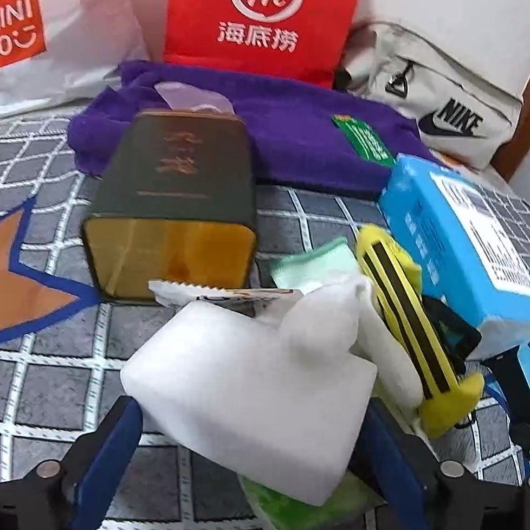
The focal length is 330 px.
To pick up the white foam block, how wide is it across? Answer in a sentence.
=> The white foam block is approximately 5.2 cm in width.
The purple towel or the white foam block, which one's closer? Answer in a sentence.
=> Between the white foam block and the purple towel, the one closer to the camera is the white foam block.
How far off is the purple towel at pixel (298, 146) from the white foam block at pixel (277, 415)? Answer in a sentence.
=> The white foam block at pixel (277, 415) and the purple towel at pixel (298, 146) are 21.4 cm apart.
